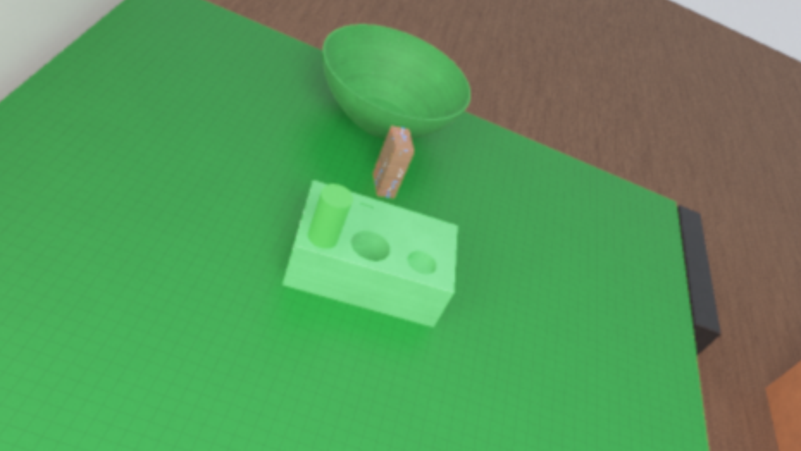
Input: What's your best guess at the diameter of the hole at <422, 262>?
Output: about 0.038 m
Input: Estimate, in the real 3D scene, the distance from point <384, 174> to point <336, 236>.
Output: about 0.208 m
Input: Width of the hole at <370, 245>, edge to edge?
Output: about 0.049 m
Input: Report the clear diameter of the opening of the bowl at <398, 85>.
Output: about 0.226 m
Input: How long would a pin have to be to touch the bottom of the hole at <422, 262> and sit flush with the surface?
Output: about 0.015 m
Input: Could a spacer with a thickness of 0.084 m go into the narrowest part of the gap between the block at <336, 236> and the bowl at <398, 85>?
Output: yep
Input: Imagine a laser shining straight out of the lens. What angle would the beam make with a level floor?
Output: about 41°
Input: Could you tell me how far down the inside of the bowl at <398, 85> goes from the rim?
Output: about 0.089 m
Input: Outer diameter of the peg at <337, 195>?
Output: about 0.036 m
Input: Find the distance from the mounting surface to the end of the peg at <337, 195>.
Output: about 0.067 m
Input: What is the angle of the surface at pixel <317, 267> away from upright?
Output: about 0°
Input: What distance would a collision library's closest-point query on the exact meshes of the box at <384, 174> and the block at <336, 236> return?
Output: about 0.091 m
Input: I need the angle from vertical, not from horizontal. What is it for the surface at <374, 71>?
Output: about 43°
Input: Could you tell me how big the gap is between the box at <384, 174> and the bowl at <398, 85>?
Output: about 0.020 m
